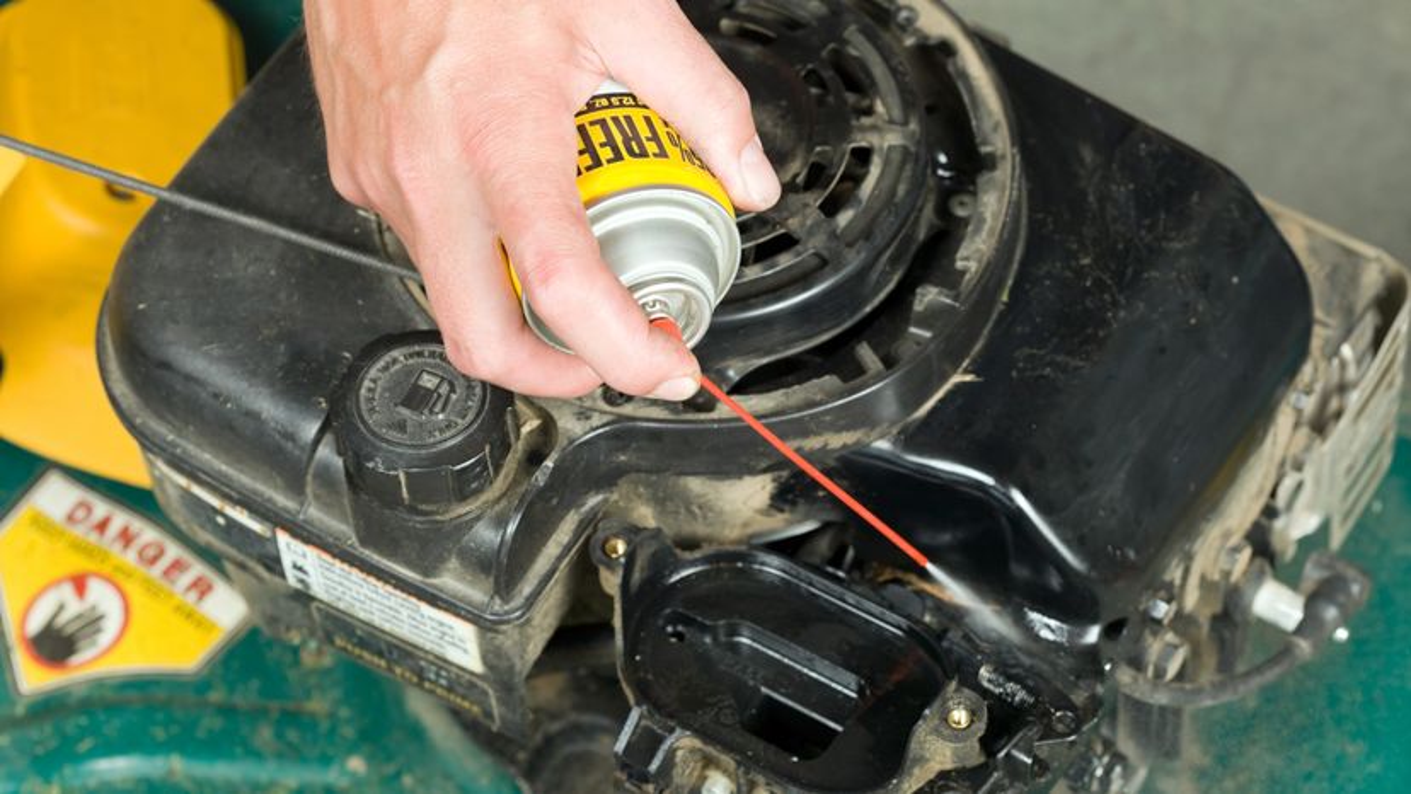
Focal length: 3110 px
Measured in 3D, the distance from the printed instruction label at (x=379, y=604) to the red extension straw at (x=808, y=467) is 6 inches.
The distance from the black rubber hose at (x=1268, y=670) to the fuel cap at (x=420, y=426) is 11 inches.
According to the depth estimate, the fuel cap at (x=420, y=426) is 35 inches from the camera.
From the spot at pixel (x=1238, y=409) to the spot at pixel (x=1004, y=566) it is 4 inches.
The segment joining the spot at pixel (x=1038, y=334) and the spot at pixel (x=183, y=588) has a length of 14 inches.
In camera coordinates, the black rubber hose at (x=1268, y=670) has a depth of 38 inches.
